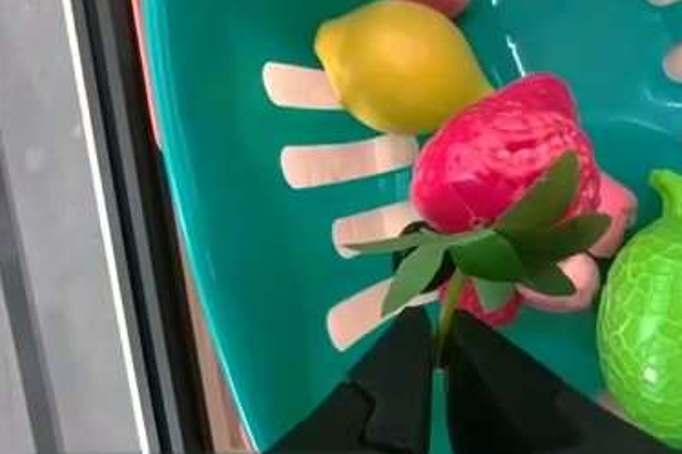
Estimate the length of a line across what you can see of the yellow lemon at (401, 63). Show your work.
Real size ~ 4.4 cm
Edge pixels: (340, 98), (459, 32)
Apparent size = sqrt((459 - 340)**2 + (98 - 32)**2) = 136 px
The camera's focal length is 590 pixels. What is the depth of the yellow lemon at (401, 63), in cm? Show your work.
Depth = focal length * real size / apparent size = 590 * 4.4 / 136 = 19.1 cm
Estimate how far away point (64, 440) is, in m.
1.49
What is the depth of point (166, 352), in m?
0.25
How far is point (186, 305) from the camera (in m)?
0.26
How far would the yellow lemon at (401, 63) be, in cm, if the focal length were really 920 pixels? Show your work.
Depth = focal length * real size / apparent size = 920 * 4.4 / 136 = 29.8 cm
